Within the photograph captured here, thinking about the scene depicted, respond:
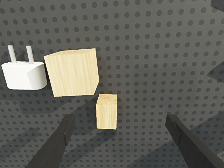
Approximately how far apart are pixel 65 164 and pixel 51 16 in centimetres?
20.9

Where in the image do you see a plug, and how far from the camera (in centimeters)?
(24, 72), 13.2 centimeters

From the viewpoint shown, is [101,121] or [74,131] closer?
[101,121]

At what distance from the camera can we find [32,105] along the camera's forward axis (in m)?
0.170

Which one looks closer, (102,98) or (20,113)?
(102,98)

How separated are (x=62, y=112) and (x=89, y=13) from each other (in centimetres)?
12.2

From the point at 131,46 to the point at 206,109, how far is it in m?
0.122

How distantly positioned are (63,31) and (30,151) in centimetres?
18.3

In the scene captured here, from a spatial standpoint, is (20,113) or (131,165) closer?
(20,113)

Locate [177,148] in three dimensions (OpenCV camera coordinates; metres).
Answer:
(0.093, 0.092, 0.186)

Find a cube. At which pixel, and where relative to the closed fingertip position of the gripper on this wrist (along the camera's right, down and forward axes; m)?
[73,72], offset (-0.042, -0.045, -0.016)

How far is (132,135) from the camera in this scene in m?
0.181

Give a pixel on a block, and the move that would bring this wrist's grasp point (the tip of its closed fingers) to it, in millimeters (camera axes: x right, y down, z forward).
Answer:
(106,111), offset (-14, -6, 11)

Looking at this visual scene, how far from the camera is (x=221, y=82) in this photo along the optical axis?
0.149m

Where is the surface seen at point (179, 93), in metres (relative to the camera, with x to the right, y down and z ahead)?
(0.080, 0.011, 0.156)

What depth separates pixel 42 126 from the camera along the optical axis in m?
0.181

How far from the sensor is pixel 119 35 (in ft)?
0.444

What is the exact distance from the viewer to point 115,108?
13.7cm

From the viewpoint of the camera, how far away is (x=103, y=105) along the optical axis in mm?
136

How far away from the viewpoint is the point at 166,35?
0.439 feet
